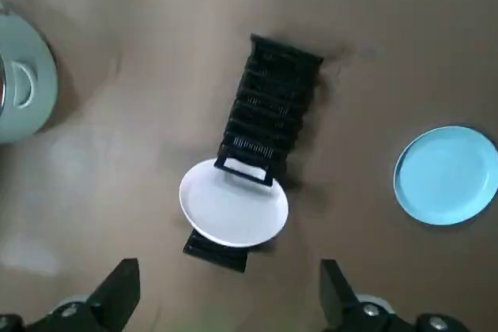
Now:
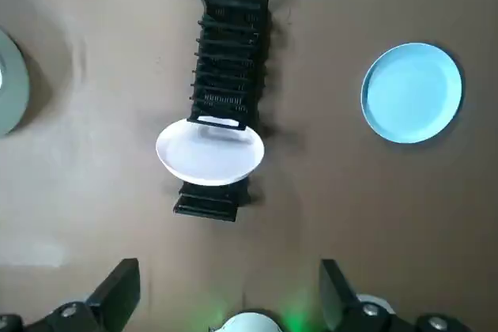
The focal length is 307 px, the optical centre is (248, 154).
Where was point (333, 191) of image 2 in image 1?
[346, 255]
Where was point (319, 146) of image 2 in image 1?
[341, 209]
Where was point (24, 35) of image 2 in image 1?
[61, 41]
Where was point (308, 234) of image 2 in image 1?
[312, 292]
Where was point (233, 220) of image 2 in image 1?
[241, 271]
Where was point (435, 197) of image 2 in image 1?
[449, 281]
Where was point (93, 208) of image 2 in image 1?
[99, 225]
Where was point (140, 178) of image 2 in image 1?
[152, 205]
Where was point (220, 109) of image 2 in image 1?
[249, 157]
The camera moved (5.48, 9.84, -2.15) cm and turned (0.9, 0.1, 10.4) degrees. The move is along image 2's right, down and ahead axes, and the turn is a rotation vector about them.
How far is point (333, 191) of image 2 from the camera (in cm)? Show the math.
Same point in image 1: (346, 255)
Lens distortion: small
Corrected for the turn = (346, 255) rotated by (-0.9, -0.1, -10.4) degrees = (363, 241)
Shift in y = 241 - 191 = 50 px
Pixels from centre = 241 - 154 = 87 px
Depth = (focal length · move down - pixels from centre · move ahead) / shift = (307 · 9.84 - 87 · (-2.15)) / 50 = (3020.88 - (-187.05)) / 50 = 3207.93 / 50 = 64.2 cm
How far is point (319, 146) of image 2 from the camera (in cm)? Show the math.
Same point in image 1: (341, 209)
Lens distortion: small
Corrected for the turn = (341, 209) rotated by (-0.9, -0.1, -10.4) degrees = (350, 196)
Shift in y = 196 - 146 = 50 px
Pixels from centre = 196 - 154 = 42 px
Depth = (focal length · move down - pixels from centre · move ahead) / shift = (307 · 9.84 - 42 · (-2.15)) / 50 = (3020.88 - (-90.3)) / 50 = 3111.18 / 50 = 62.2 cm
